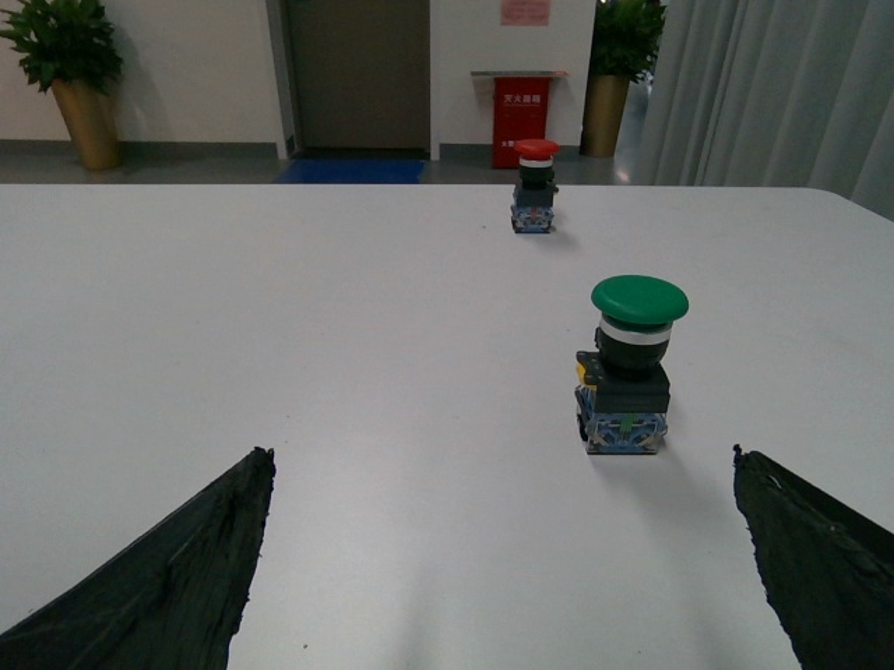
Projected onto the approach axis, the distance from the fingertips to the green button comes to 121 mm.
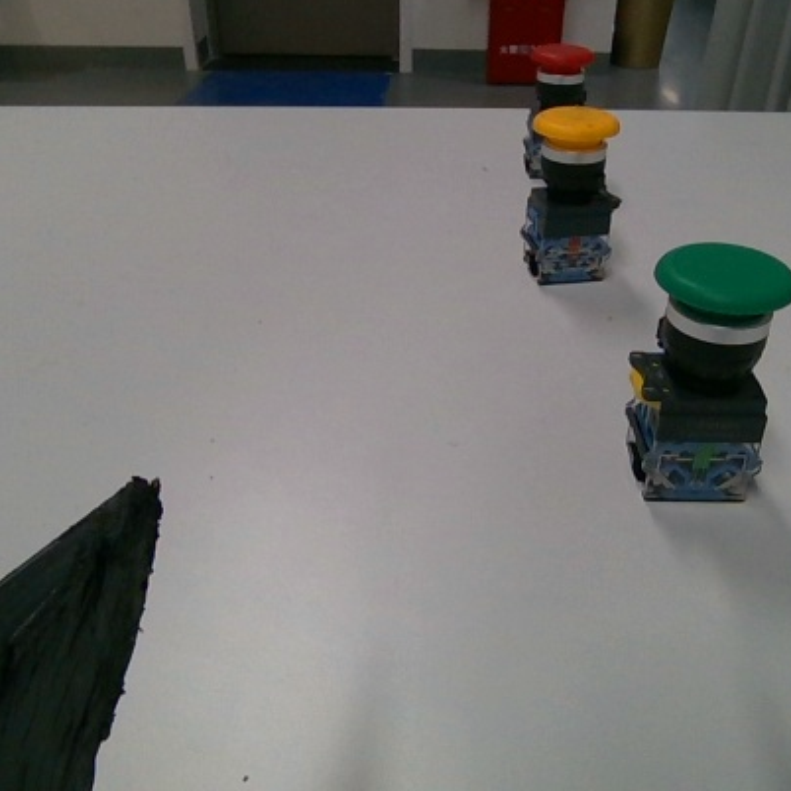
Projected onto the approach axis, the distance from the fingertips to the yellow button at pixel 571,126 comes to 256 mm.
